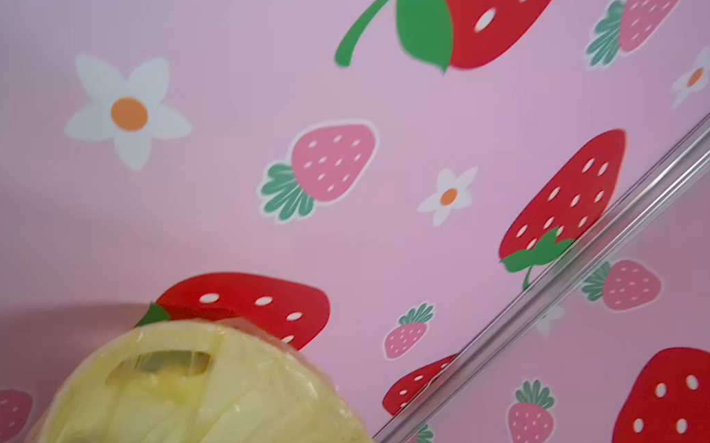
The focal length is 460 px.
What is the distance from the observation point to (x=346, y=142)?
1.160 feet

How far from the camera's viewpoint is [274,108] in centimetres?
31.2

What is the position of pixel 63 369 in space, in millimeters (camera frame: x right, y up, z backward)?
(-226, -108, -350)

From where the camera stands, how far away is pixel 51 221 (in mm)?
287

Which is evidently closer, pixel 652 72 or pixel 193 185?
pixel 193 185

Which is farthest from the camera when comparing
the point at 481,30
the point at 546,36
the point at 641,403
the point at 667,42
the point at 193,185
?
the point at 641,403

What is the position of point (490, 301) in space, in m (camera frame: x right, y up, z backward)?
(0.185, -0.105, -0.619)

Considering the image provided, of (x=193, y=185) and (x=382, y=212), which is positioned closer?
(x=193, y=185)

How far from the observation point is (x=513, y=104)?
1.343ft

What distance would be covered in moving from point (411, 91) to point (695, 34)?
311 millimetres

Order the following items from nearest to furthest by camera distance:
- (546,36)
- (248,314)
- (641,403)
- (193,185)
(193,185), (546,36), (248,314), (641,403)

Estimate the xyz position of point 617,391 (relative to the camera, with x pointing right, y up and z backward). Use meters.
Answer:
(0.331, -0.201, -0.548)

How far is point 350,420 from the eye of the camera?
385 millimetres

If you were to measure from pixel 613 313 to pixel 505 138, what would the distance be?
12.22 inches

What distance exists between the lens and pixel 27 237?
0.285 meters

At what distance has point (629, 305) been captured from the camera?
57.4cm

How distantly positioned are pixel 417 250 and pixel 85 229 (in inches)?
11.54

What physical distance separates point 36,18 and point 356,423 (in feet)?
1.075

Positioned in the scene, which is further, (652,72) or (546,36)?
(652,72)

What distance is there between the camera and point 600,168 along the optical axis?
53.9 centimetres

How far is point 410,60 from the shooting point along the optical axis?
337 millimetres

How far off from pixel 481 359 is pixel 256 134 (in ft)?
1.616

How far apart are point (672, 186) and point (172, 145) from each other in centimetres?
57.8
